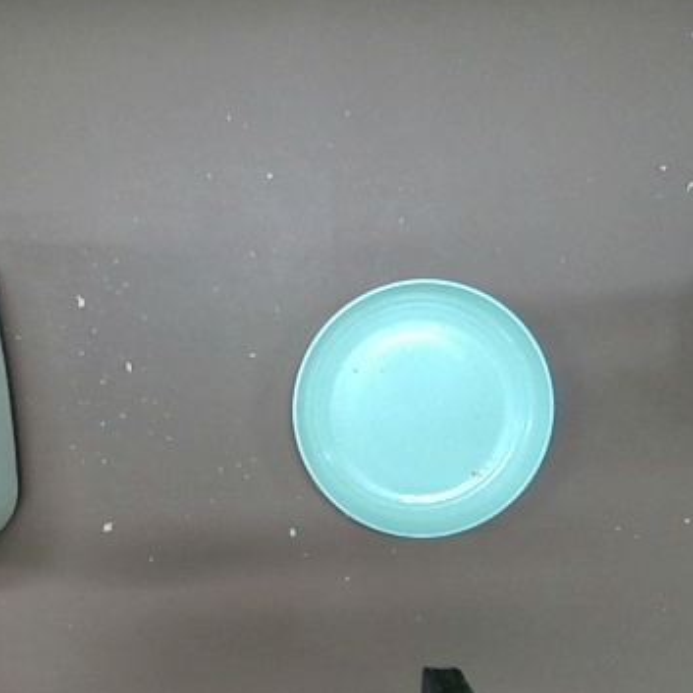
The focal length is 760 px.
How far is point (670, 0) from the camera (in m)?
0.57
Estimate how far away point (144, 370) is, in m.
0.61
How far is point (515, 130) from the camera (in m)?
0.59
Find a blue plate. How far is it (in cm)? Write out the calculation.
Location: (423, 389)
Endpoints: (331, 500), (515, 317)
Size in pixels = √((515 − 331)² + (500 − 317)²) = 260 px
True size ≈ 19.8 cm
Distance = focal length × true size / size in pixels = 760 × 19.8 / 260 = 57.9 cm
